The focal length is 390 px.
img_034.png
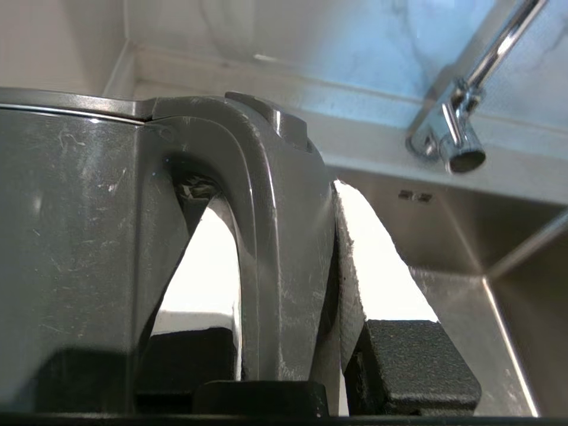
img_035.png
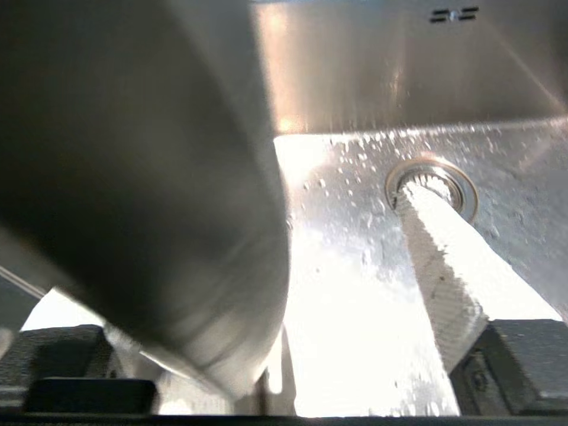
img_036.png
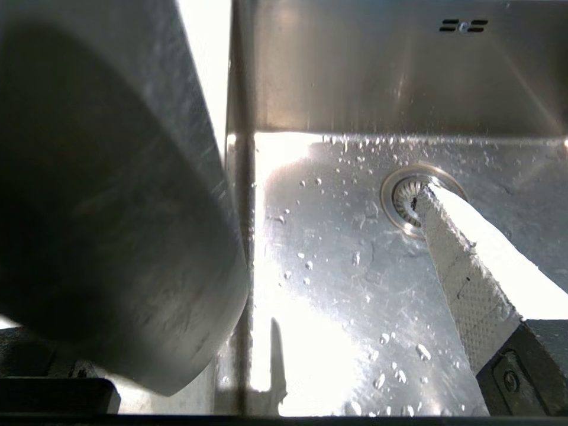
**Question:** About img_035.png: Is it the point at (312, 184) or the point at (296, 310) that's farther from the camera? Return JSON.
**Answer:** {"value": "point at (312, 184)"}

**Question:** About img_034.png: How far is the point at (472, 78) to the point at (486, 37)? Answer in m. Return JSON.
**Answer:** {"value_m": 0.052}

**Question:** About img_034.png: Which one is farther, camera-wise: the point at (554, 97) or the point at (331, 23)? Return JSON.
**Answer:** {"value": "point at (554, 97)"}

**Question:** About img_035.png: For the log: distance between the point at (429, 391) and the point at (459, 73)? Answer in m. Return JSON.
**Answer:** {"value_m": 0.362}

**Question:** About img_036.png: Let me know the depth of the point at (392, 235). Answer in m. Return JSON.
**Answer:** {"value_m": 0.497}

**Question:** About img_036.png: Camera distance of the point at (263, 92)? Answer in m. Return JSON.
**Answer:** {"value_m": 0.473}

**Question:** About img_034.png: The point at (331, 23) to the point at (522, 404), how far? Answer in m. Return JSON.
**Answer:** {"value_m": 0.613}

